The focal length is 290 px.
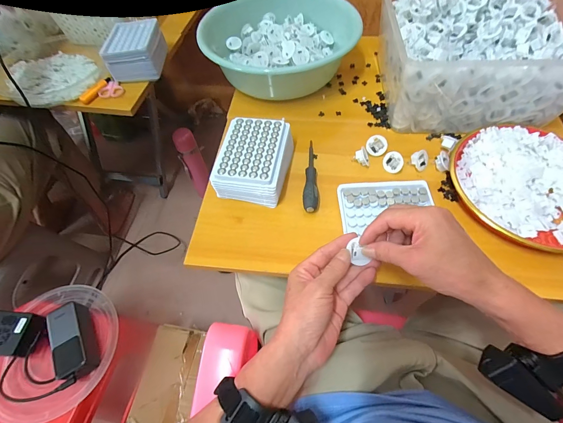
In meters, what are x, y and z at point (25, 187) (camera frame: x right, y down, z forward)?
(-0.533, -0.051, 0.604)

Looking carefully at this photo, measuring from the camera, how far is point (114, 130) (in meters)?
1.067

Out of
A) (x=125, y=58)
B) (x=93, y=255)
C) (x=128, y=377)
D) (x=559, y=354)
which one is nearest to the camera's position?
(x=559, y=354)

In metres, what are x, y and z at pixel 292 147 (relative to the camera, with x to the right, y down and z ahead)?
(0.018, -0.108, 0.487)

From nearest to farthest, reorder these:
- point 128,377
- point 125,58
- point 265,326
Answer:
point 265,326 → point 125,58 → point 128,377

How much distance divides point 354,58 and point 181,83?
2.539 feet

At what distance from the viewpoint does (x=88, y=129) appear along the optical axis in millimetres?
893

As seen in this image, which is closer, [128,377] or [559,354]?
[559,354]

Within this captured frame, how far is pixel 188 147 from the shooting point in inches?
32.01

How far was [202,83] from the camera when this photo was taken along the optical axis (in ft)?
3.731

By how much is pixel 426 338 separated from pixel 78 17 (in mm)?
848

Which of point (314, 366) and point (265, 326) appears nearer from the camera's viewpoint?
point (314, 366)

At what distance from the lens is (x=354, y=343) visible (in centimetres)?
35.2

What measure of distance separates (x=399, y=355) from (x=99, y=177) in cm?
93.2

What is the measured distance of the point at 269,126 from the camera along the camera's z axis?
44.3 centimetres

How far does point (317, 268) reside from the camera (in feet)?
1.146

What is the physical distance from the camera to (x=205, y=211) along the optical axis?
43.3cm

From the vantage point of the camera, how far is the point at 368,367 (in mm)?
331

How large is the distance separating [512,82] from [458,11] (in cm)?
16.0

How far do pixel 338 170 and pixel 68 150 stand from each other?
67.9 centimetres

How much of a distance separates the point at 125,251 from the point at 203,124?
0.559 metres

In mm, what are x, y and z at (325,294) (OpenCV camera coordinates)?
(47, 88, 307)
